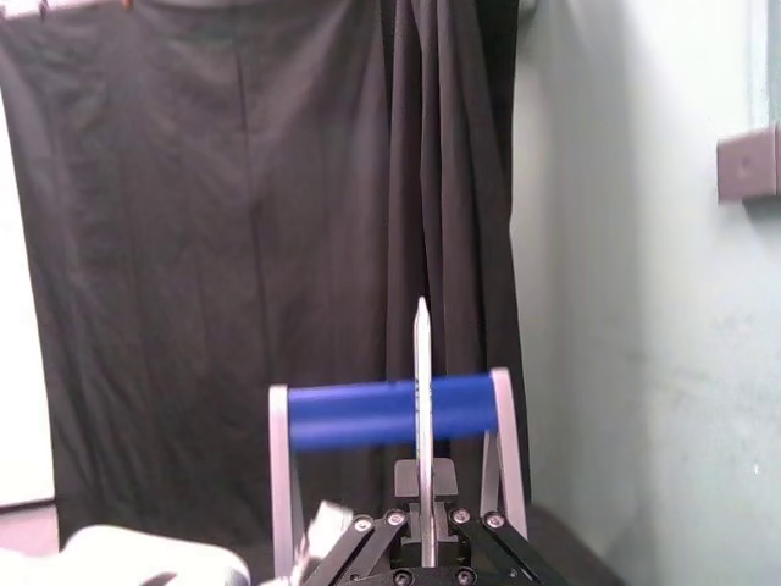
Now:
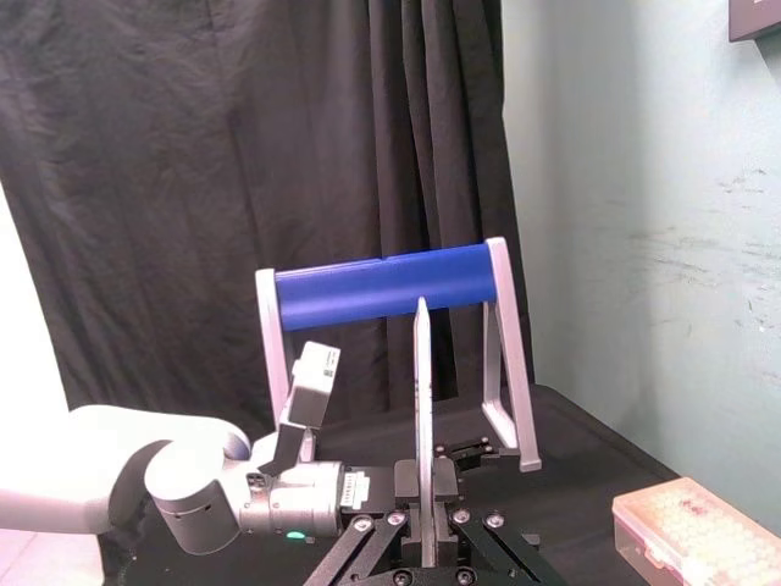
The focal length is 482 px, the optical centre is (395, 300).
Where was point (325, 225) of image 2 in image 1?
[333, 316]
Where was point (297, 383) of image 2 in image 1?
[312, 553]
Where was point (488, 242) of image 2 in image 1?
[493, 374]
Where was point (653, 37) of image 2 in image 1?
[650, 180]
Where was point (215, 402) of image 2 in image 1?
[205, 481]
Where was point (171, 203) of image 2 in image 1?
[186, 282]
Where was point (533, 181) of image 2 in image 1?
[536, 287]
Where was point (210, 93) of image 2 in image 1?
[236, 185]
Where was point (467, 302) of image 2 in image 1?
[470, 431]
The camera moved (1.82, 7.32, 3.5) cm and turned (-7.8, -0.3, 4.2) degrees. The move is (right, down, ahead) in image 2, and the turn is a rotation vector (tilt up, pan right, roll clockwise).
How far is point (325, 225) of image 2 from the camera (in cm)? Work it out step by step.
Same point in image 1: (333, 316)
Lens distortion: small
Corrected for the turn = (333, 316) rotated by (7.8, 0.3, -4.2) degrees = (334, 255)
Parallax in y = 255 - 225 = 30 px
Pixels from centre = 255 - 300 = -45 px
Depth = (focal length * move down - pixels from centre * move ahead) / parallax = (482 * 7.32 - (-45) * 3.5) / 30 = (3528.24 - (-157.5)) / 30 = 3685.74 / 30 = 122.9 cm
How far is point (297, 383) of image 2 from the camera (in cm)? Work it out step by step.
Same point in image 1: (312, 553)
Lens distortion: small
Corrected for the turn = (312, 553) rotated by (7.8, 0.3, -4.2) degrees = (335, 479)
Parallax in y = 479 - 383 = 96 px
Pixels from centre = 479 - 300 = 179 px
Depth = (focal length * move down - pixels from centre * move ahead) / parallax = (482 * 7.32 - 179 * 3.5) / 96 = (3528.24 - 626.5) / 96 = 2901.74 / 96 = 30.2 cm
